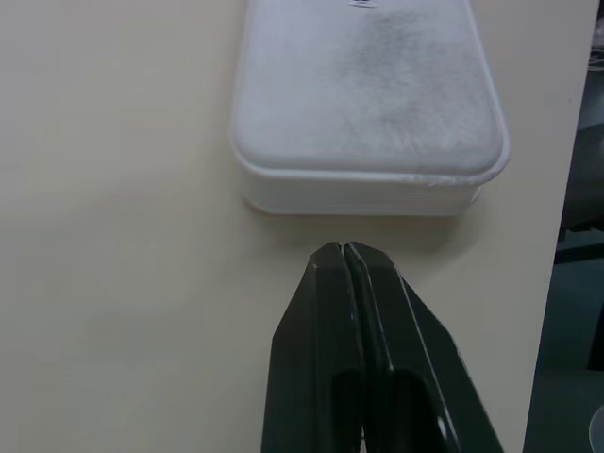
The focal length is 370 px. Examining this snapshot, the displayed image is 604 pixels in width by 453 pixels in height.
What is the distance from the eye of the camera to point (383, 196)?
0.361 feet

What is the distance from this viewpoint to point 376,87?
0.359 ft

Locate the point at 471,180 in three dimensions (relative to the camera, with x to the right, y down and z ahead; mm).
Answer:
(47, -13, 102)

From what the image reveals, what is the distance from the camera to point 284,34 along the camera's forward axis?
11.9cm

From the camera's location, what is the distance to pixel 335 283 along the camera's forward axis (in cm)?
7.1

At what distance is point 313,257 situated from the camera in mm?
86

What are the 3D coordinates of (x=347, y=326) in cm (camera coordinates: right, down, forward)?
(0.8, 1.6, 6.2)

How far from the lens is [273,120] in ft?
0.344

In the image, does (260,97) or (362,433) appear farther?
(260,97)

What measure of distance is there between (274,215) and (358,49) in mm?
60

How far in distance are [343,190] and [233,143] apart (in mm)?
34

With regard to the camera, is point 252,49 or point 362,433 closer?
point 362,433

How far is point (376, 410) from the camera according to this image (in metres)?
0.058

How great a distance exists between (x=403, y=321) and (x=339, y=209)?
0.194 feet

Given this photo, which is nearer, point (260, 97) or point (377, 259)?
point (377, 259)

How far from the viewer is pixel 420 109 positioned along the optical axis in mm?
106

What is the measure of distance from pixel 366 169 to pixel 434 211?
3.3cm

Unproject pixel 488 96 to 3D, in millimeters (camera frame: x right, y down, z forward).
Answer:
(56, -39, 110)

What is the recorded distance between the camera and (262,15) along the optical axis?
123 mm

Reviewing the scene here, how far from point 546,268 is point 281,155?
0.099m
